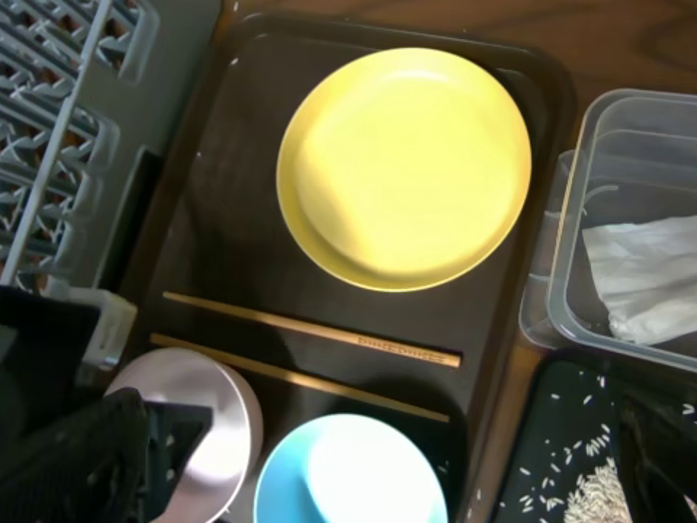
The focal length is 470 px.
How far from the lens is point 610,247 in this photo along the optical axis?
30.3 centimetres

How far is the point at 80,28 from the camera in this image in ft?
1.45

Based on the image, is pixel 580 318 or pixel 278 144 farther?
pixel 278 144

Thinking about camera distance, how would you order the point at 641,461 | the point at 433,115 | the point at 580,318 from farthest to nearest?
the point at 433,115, the point at 580,318, the point at 641,461

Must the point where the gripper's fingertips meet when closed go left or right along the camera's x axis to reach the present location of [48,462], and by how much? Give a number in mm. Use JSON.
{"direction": "left", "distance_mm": 52}

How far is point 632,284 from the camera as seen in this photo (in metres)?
0.29

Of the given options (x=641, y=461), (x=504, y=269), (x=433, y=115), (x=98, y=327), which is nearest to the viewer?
(x=641, y=461)

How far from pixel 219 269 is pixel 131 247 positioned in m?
0.08

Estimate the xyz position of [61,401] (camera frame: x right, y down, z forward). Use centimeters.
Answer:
(-14.5, 7.1, 24.5)

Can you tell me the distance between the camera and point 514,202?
12.71 inches

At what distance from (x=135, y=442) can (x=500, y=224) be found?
0.28m

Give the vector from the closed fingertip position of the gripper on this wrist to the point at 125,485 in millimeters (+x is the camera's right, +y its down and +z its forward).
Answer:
(-49, 10, 0)

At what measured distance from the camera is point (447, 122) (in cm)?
35.5

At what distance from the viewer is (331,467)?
325mm

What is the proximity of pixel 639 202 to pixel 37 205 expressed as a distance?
0.41 metres

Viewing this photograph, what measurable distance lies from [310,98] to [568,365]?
0.27 meters

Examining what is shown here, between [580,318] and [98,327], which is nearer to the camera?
[98,327]

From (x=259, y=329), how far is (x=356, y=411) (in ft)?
0.32

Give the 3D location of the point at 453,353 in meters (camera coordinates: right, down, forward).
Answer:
(0.074, 0.064, 0.327)

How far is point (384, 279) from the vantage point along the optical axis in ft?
1.13

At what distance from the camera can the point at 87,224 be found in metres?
0.36

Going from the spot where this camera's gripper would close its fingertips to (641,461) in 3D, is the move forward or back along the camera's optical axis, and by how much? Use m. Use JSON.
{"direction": "back", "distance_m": 0.017}

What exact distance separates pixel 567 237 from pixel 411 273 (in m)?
0.12

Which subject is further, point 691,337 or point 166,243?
point 166,243

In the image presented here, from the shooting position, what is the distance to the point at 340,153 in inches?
14.69

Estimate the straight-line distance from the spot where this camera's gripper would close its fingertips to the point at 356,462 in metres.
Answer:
0.25

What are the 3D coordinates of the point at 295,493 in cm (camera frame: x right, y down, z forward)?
(-3.5, 15.4, 31.5)
